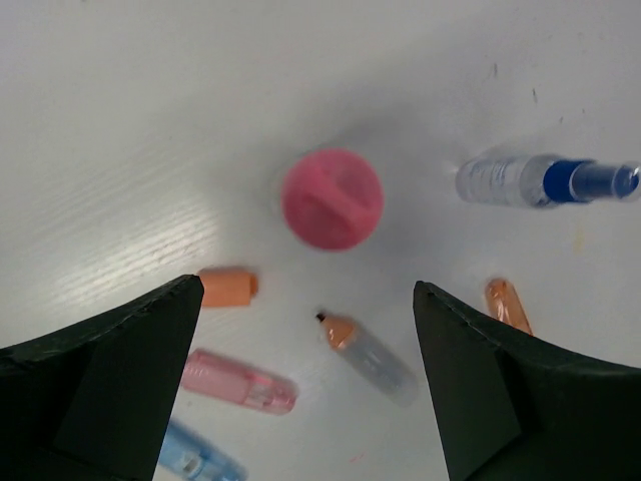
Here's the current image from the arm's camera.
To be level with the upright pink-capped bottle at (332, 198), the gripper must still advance 2.6 cm.
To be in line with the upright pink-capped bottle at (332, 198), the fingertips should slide 1.0 cm right.
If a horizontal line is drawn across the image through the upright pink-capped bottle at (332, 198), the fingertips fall below it.
